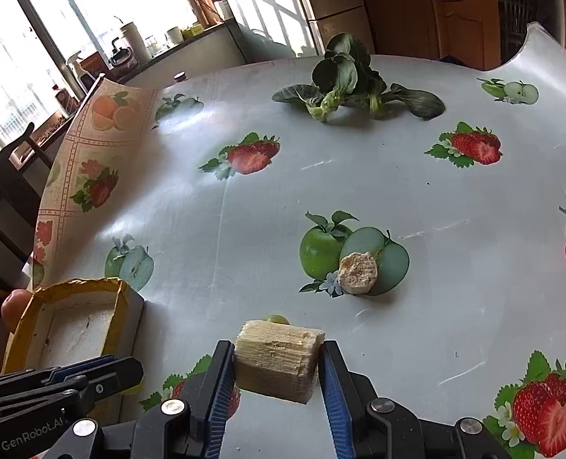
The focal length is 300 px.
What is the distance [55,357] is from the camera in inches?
10.63

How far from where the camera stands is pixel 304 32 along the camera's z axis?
127.2 centimetres

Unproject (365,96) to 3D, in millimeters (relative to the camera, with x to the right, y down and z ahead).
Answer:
(100, -167, 341)

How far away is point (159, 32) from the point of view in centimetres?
123.1

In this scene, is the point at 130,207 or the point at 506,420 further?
the point at 130,207

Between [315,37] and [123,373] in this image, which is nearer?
[123,373]

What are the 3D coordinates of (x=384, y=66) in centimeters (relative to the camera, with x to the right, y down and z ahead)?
(14.7, -24.4, 38.2)

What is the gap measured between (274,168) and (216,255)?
0.112m

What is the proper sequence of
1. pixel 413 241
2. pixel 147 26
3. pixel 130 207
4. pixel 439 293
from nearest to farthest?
pixel 439 293 < pixel 413 241 < pixel 130 207 < pixel 147 26

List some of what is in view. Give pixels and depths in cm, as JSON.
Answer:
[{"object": "banana chunk", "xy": [278, 366], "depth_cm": 10.9}]

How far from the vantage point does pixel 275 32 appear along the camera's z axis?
1.370 metres

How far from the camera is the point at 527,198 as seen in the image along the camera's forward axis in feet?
0.719

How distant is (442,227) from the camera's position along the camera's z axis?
9.22 inches

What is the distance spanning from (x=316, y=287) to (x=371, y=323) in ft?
0.178

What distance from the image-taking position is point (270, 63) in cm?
42.3

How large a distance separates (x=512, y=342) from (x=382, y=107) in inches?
11.30

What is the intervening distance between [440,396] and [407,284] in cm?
9.0

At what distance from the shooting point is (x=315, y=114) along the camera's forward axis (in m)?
0.343
